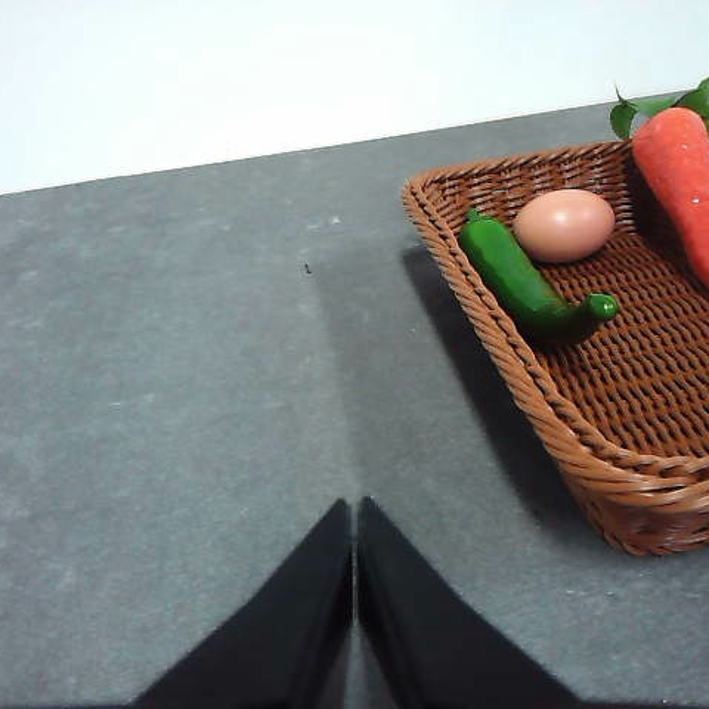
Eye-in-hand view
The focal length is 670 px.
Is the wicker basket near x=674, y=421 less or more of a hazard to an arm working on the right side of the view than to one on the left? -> more
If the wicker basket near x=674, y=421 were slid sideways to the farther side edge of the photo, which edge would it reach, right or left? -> left
